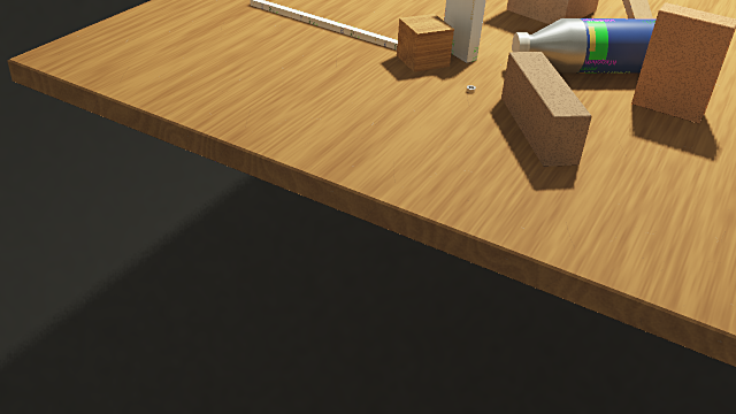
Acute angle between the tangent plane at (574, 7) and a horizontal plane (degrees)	90°
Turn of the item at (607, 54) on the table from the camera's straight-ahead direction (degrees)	82°
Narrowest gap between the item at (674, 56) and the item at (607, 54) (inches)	1.3 inches
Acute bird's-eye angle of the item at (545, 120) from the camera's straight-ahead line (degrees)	11°
